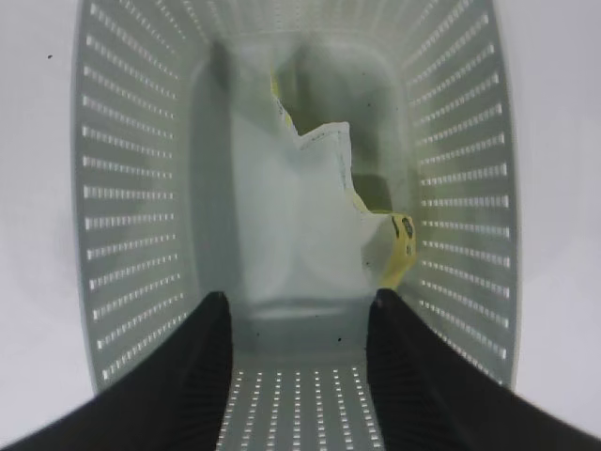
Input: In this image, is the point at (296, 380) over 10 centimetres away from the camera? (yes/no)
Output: Yes
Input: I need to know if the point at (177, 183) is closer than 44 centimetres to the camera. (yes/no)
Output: Yes
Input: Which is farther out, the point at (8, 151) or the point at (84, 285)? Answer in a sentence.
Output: It's the point at (8, 151).
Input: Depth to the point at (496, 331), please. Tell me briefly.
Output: Depth: 16.3 centimetres.
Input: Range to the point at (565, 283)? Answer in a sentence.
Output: The camera is 25.2 centimetres from the point at (565, 283).
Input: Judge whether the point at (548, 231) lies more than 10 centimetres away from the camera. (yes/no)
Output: Yes
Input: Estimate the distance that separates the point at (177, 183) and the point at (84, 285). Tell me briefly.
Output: Best guess: 8.9 centimetres.
